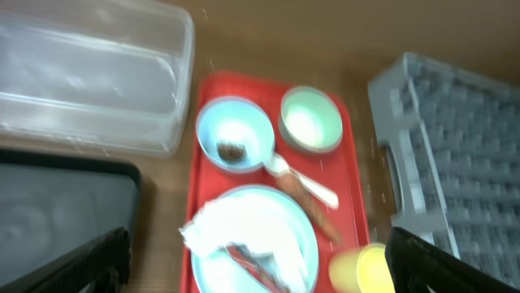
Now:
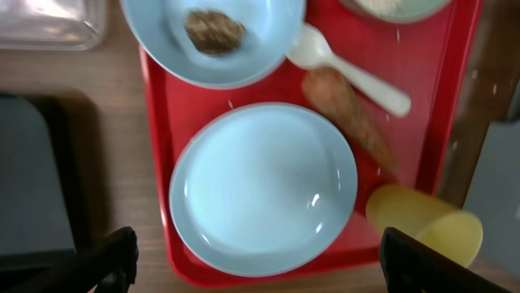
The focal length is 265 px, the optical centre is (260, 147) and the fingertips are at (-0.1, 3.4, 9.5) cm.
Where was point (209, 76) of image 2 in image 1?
[226, 166]
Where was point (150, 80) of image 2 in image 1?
[195, 165]
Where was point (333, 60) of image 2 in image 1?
[291, 171]
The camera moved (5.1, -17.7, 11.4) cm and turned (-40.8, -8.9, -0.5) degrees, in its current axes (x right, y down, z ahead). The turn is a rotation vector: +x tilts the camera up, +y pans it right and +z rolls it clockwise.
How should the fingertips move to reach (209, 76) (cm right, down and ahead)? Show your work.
Match in image 1: (226, 166)
Lens distortion: small
Without the rotation = (226, 166) rotated by (40.8, 8.9, 0.5) degrees = (267, -50)
Parallax in y = -50 − 76 = -126 px
Pixels from centre = -50 − 147 = -197 px
Depth = (focal length × move down − pixels from centre × move ahead) ÷ parallax = (265 × (-17.7) − (-197) × 11.4) ÷ (-126) = (-4690.5 − (-2245.8)) ÷ (-126) = -2444.7 ÷ (-126) = 19.4 cm
Right of the camera = (x − centre x) × depth ÷ focal length = (209 − 260) × 19.4 ÷ 265 = -3.7 cm
Down from the camera = (y − centre y) × depth ÷ focal length = (76 − 147) × 19.4 ÷ 265 = -5.2 cm
Offset = (right, down, depth) − fingertips = (-3.7, -5.2, 19.4) − (-0.1, 3.4, 9.5) = (-3.6, -8.6, 9.9) cm
Between the fingers? no
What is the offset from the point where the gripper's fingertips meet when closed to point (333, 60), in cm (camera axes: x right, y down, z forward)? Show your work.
Match in image 1: (291, 171)
Lens distortion: small
Without the rotation = (291, 171) rotated by (40.8, 8.9, 0.5) degrees = (349, -46)
Parallax in y = -46 − 60 = -106 px
Pixels from centre = -46 − 147 = -193 px
Depth = (focal length × move down − pixels from centre × move ahead) ÷ parallax = (265 × (-17.7) − (-193) × 11.4) ÷ (-106) = (-4690.5 − (-2200.2)) ÷ (-106) = -2490.3 ÷ (-106) = 23.5 cm
Right of the camera = (x − centre x) × depth ÷ focal length = (333 − 260) × 23.5 ÷ 265 = 6.5 cm
Down from the camera = (y − centre y) × depth ÷ focal length = (60 − 147) × 23.5 ÷ 265 = -7.7 cm
Offset = (right, down, depth) − fingertips = (6.5, -7.7, 23.5) − (-0.1, 3.4, 9.5) = (6.6, -11.1, 14.0) cm
Between the fingers? no
